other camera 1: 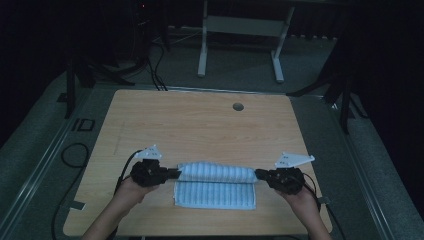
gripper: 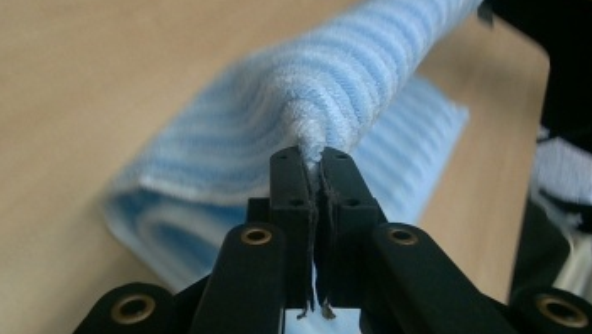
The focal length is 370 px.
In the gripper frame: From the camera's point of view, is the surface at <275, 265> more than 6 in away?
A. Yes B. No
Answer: B
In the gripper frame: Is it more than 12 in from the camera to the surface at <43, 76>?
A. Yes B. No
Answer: B
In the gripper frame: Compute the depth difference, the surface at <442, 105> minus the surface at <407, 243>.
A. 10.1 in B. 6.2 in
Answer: A
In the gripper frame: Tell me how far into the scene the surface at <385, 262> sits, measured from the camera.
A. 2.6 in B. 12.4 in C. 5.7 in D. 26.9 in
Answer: A
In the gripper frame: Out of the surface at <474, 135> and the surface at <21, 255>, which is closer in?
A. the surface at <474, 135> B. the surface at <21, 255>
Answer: B
